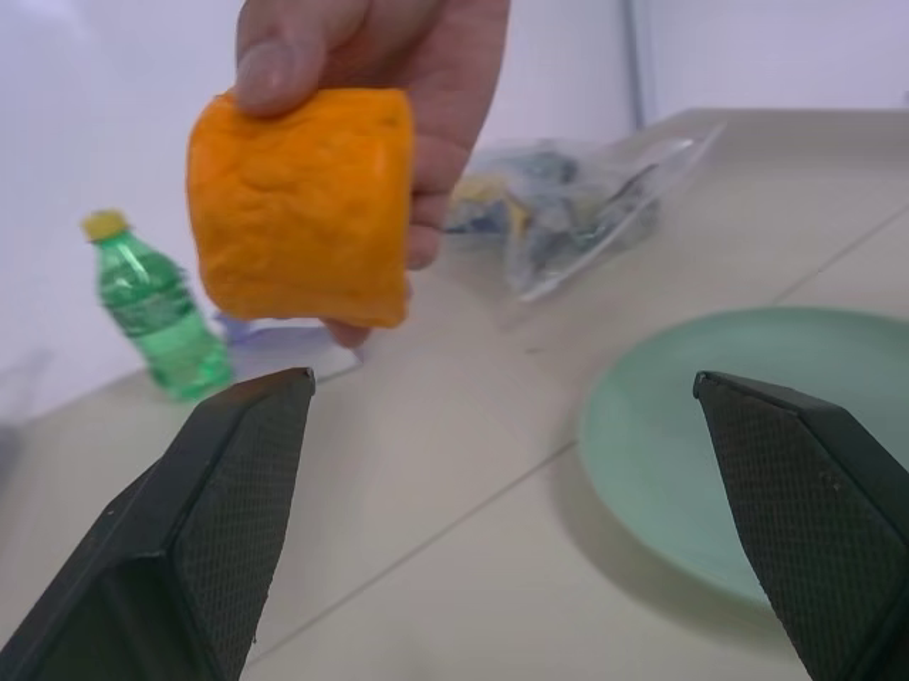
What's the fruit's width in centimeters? 4.7 cm.
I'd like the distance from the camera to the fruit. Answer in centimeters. 11.8 cm.
